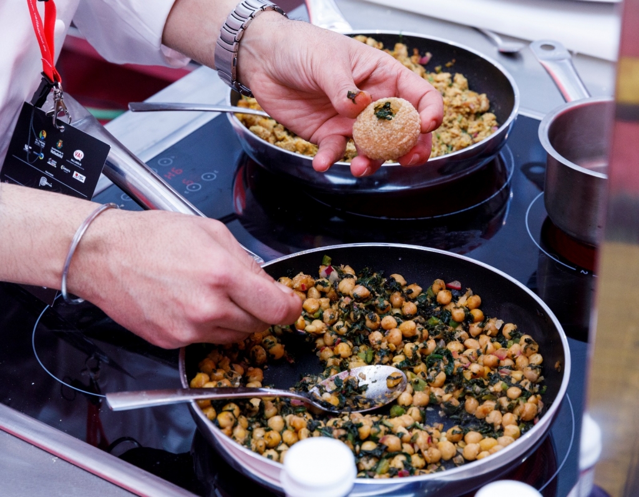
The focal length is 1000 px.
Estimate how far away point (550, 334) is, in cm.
69.1
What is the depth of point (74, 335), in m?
0.773
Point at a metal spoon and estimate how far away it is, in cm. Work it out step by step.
Position in the image: (313, 398)
Edges: (108, 401), (405, 386)
Apparent size = √((405 − 108)² + (401 − 386)²) = 297 px
Physical size ≈ 19.4 cm
Depth = focal length × physical size ÷ apparent size = 1000 × 19.4 ÷ 297 = 65.3 cm
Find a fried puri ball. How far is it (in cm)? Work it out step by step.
Position in the image: (387, 128)
Edges: (356, 145), (417, 113)
Apparent size = √((417 − 356)² + (145 − 113)²) = 69 px
Physical size ≈ 5.3 cm
Depth = focal length × physical size ÷ apparent size = 1000 × 5.3 ÷ 69 = 76.8 cm
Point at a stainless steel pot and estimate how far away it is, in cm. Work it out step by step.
Position in the image: (575, 148)
Edges: (561, 44), (584, 241)
Apparent size = √((584 − 561)² + (241 − 44)²) = 198 px
Physical size ≈ 16.8 cm
Depth = focal length × physical size ÷ apparent size = 1000 × 16.8 ÷ 198 = 84.8 cm
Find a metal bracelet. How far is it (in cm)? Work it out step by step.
Position in the image: (75, 245)
Edges: (62, 296), (105, 203)
Apparent size = √((105 − 62)² + (296 − 203)²) = 102 px
Physical size ≈ 6.8 cm
Depth = focal length × physical size ÷ apparent size = 1000 × 6.8 ÷ 102 = 66.7 cm
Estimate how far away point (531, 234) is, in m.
0.858
